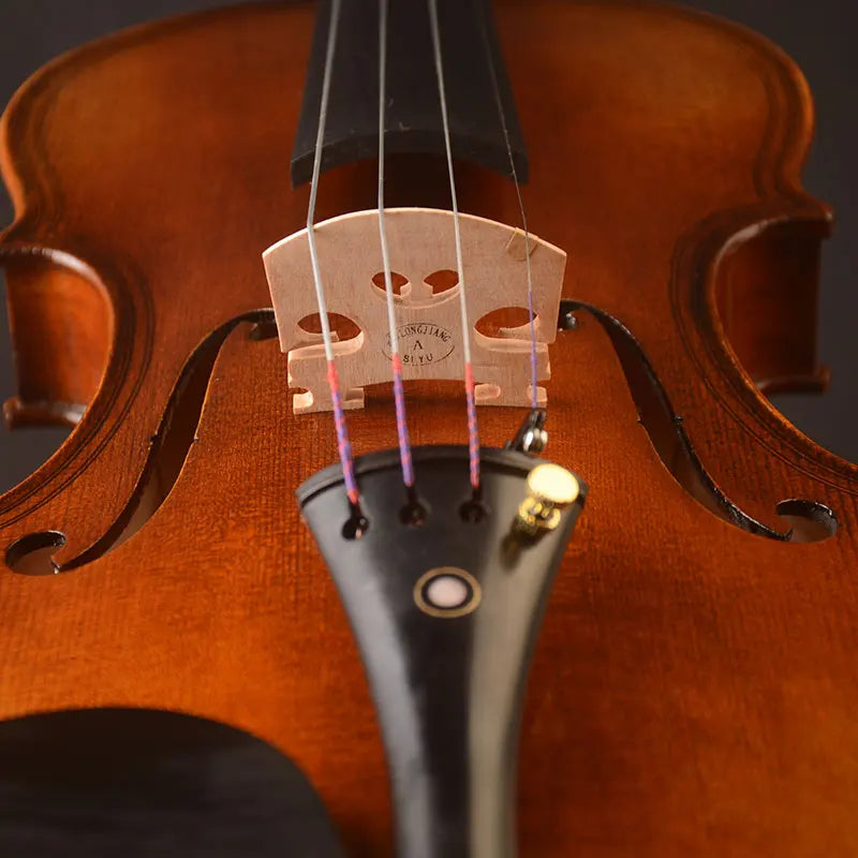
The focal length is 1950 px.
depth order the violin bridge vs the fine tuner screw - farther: violin bridge
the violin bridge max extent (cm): 4.8
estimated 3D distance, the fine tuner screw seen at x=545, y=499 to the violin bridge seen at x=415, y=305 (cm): 7.0
